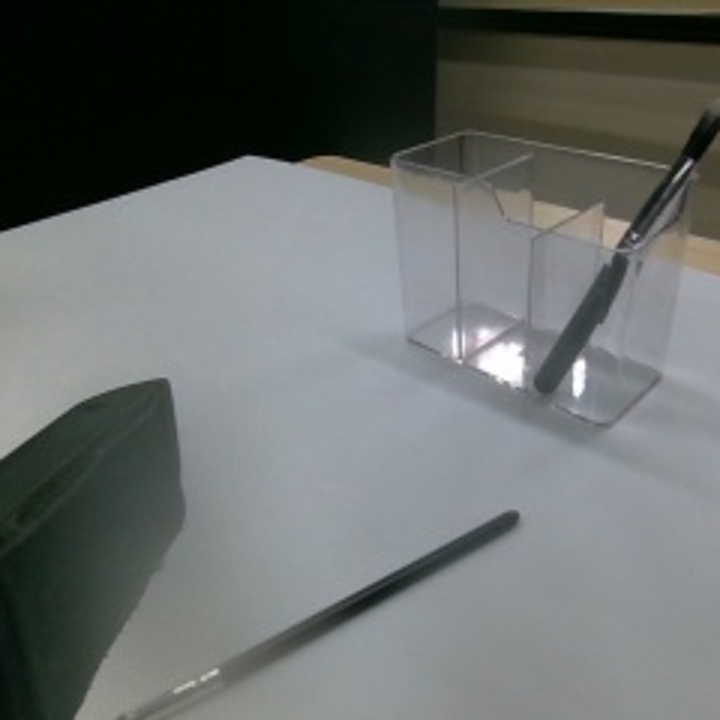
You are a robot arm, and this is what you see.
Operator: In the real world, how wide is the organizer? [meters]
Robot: around 0.13 meters
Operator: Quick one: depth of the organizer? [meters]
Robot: around 0.28 meters
